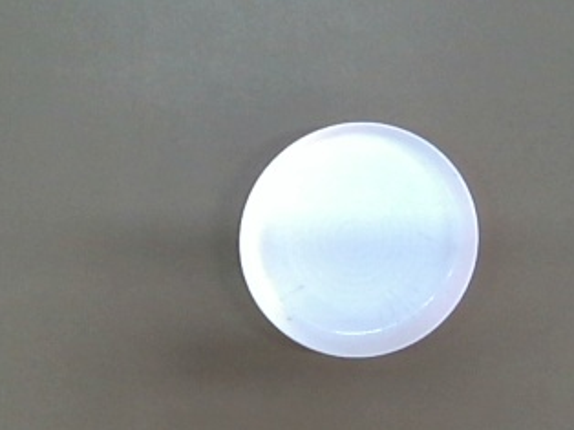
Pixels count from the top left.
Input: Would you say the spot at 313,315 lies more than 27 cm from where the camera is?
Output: yes
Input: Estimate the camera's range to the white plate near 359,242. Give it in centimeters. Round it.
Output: 56
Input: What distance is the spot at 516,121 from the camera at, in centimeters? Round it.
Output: 56
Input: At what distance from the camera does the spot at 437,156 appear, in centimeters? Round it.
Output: 55
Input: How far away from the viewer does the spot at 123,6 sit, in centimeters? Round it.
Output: 54
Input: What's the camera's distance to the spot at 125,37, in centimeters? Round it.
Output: 54
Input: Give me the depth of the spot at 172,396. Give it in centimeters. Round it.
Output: 58
